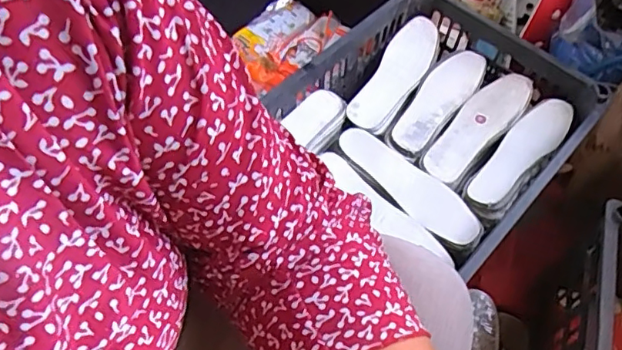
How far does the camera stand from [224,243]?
29.4 cm

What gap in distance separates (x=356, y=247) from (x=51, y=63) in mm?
195

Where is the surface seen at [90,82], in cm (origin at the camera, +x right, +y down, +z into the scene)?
(-8.4, -3.5, 20.6)

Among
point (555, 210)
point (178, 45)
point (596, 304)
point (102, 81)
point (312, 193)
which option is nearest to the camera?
point (102, 81)

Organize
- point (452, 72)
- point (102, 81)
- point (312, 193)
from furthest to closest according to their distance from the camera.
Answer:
1. point (452, 72)
2. point (312, 193)
3. point (102, 81)

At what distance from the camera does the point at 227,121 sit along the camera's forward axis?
0.259 metres

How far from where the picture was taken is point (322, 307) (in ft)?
0.994

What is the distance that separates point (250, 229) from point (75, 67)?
0.125 meters

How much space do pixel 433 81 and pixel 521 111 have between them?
13.9 centimetres

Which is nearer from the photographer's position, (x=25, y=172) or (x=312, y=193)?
(x=25, y=172)

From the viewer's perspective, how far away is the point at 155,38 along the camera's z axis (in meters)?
0.218

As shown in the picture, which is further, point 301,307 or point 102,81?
point 301,307

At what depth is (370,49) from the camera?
87.0 centimetres

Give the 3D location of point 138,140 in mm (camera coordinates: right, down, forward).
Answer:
(-75, -15, 236)

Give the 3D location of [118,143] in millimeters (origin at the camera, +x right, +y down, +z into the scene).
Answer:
(-80, -13, 224)

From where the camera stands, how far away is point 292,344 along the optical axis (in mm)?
302

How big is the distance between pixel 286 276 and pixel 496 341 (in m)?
0.579

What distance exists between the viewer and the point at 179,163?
25.0cm

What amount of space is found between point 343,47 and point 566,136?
0.327m

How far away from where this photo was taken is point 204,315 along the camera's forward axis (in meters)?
0.423

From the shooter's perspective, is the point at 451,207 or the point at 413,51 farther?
the point at 413,51

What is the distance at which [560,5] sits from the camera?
40.66 inches

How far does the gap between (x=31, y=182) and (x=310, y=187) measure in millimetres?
161
